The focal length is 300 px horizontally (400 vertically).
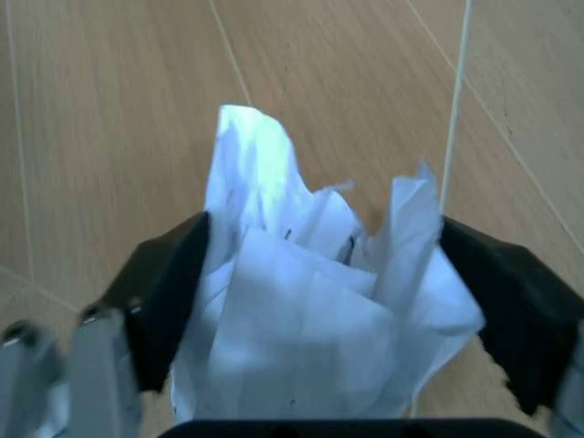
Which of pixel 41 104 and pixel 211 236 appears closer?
pixel 211 236

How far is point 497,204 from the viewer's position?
17.7 cm

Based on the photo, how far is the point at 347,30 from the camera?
21.8 centimetres

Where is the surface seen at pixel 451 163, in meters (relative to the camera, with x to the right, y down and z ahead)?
(0.103, -0.027, 0.185)

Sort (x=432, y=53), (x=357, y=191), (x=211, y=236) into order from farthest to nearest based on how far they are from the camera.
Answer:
(x=432, y=53)
(x=357, y=191)
(x=211, y=236)

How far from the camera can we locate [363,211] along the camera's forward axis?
17.4 centimetres

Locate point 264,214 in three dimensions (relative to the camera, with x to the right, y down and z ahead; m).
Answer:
(-0.011, -0.001, 0.122)

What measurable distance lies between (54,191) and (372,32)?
0.756ft

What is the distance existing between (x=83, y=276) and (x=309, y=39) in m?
0.19

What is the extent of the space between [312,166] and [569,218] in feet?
0.52

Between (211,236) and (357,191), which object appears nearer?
(211,236)

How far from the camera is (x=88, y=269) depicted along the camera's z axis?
16.3cm

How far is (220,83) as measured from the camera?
0.665 feet

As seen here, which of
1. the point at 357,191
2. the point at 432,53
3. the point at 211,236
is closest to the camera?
the point at 211,236

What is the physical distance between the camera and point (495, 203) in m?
0.18

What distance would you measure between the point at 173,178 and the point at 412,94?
16.5cm

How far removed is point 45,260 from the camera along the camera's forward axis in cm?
16.5

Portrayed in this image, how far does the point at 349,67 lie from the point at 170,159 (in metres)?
0.13

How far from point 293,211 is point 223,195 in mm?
30

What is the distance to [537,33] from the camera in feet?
0.72

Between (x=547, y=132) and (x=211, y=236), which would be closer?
(x=211, y=236)

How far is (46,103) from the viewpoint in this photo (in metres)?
0.20

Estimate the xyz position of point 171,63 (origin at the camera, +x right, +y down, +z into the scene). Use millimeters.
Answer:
(-85, -84, 208)
